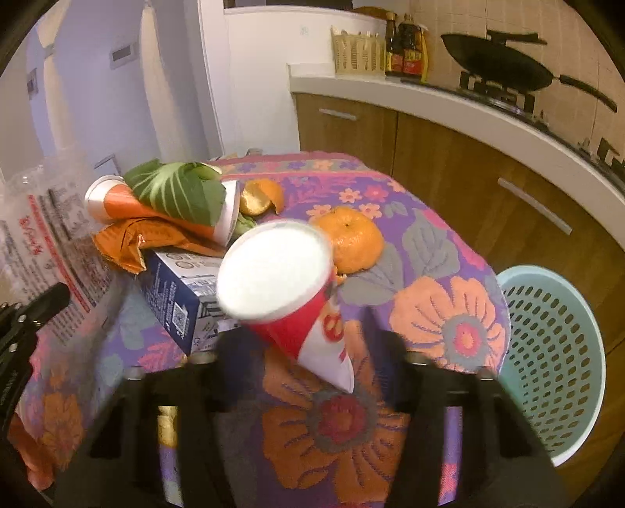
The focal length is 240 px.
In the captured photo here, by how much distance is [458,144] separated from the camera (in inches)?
12.14

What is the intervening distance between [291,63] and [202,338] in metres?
0.755

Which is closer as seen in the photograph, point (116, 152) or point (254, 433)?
point (254, 433)

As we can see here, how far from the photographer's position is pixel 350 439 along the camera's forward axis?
0.100m

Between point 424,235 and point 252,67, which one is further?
point 252,67

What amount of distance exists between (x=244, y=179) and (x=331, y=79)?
372 mm

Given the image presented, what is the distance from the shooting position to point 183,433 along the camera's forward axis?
42mm

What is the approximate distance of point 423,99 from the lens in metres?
0.308

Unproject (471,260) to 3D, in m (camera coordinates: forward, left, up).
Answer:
(0.179, -0.141, -0.006)

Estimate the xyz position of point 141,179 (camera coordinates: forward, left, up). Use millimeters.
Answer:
(121, 109, 48)

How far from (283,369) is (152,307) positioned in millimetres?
92

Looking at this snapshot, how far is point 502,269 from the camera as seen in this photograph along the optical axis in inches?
12.89

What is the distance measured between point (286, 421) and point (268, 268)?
90 mm

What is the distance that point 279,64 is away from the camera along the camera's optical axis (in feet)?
1.764

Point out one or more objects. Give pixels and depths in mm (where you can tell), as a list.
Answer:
- red paper cup (289,289): 88 mm
- mint laundry basket (558,351)

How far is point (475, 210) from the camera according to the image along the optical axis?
339mm

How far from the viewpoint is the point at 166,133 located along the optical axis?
0.728m

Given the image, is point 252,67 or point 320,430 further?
point 252,67
